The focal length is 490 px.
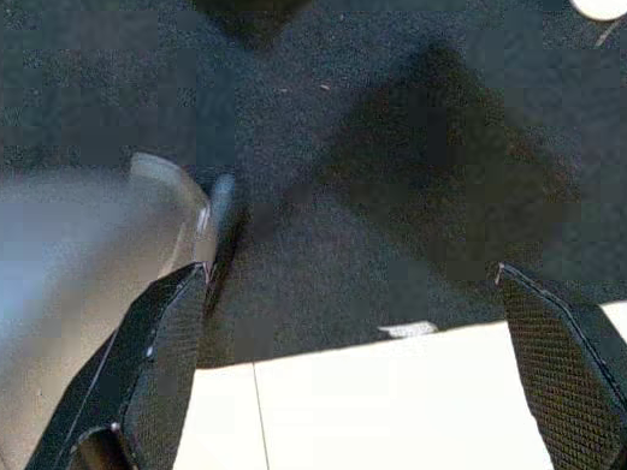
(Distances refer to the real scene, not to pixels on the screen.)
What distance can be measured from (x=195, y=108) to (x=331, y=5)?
23.3cm

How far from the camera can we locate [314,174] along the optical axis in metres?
0.667

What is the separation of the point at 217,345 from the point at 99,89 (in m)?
0.387

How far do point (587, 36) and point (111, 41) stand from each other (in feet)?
2.184

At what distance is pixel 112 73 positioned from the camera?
0.642 metres

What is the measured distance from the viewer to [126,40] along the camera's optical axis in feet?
2.103

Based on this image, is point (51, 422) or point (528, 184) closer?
point (51, 422)

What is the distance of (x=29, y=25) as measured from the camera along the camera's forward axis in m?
0.635

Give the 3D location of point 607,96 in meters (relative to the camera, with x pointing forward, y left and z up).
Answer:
(0.675, -0.416, 0.197)

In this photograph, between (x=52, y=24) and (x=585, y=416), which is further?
(x=52, y=24)

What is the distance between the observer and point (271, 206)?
658mm

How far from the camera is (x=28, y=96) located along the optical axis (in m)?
0.642

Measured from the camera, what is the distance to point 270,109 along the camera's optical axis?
64.8 centimetres

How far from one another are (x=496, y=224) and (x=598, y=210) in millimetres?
147

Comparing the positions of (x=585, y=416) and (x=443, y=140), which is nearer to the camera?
(x=585, y=416)

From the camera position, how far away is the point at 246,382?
72.3cm

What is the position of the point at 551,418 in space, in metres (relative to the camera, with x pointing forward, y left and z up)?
(0.091, -0.045, -0.034)

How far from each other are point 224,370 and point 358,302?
0.224 meters

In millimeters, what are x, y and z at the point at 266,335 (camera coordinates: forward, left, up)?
(679, 66, -140)

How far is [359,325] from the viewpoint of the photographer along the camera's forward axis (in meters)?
0.691

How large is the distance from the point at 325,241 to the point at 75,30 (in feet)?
1.454
